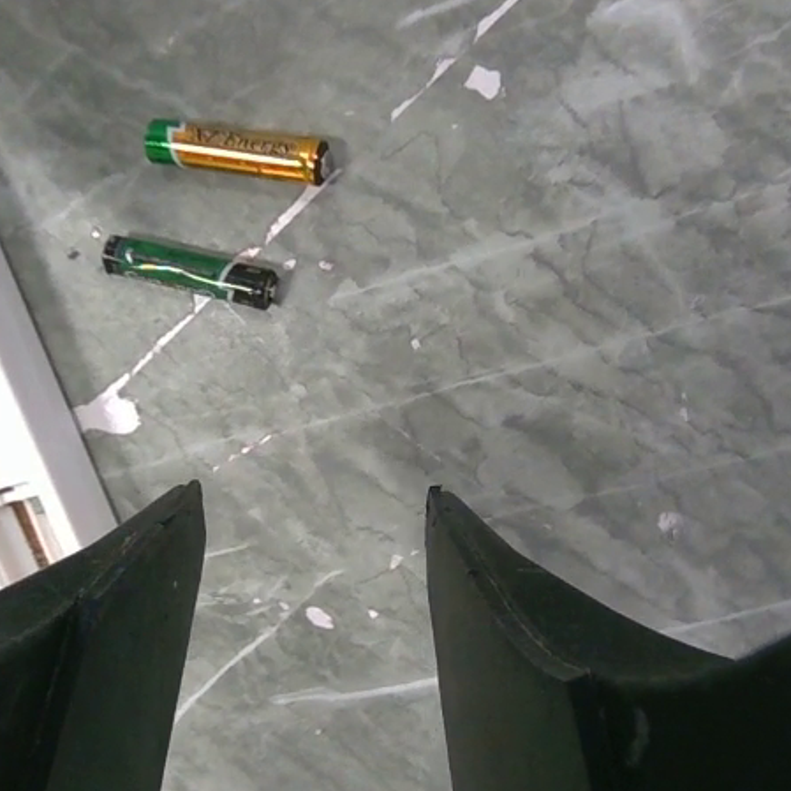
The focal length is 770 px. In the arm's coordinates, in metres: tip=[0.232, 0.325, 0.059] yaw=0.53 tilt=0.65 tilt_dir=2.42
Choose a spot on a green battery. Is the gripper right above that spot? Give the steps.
Green battery: pixel (187, 268)
Spot straight below the gripper: (363, 436)
Offset right in the picture: about -0.041 m
Offset up in the picture: about 0.043 m
Picture right, in the arm's axes = (cos(yaw), sin(yaw)) = (cos(0.53), sin(0.53)) = (0.863, 0.506)
Picture up, in the arm's axes = (-sin(yaw), cos(yaw)) = (-0.506, 0.863)
Move = offset right * picture right + offset up * picture up = -0.041 * (0.863, 0.506) + 0.043 * (-0.506, 0.863) = (-0.057, 0.016) m
New position = tip + move = (0.232, 0.325) + (-0.057, 0.016) = (0.175, 0.341) m
Length of the move = sqrt((-0.057)^2 + 0.016^2) = 0.059 m
Lined up (within 0.02 m)? 0.059 >= 0.02, so no
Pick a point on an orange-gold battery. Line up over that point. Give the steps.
Orange-gold battery: pixel (187, 145)
Spot straight below the gripper: (363, 436)
Offset right in the picture: about -0.038 m
Offset up in the picture: about 0.071 m
Picture right, in the arm's axes = (cos(yaw), sin(yaw)) = (cos(0.53), sin(0.53)) = (0.863, 0.506)
Picture up, in the arm's axes = (-sin(yaw), cos(yaw)) = (-0.506, 0.863)
Move = offset right * picture right + offset up * picture up = -0.038 * (0.863, 0.506) + 0.071 * (-0.506, 0.863) = (-0.069, 0.042) m
New position = tip + move = (0.232, 0.325) + (-0.069, 0.042) = (0.163, 0.367) m
Length of the move = sqrt((-0.069)^2 + 0.042^2) = 0.081 m
Lined up to begin with (within 0.02 m)? 0.081 >= 0.02, so no
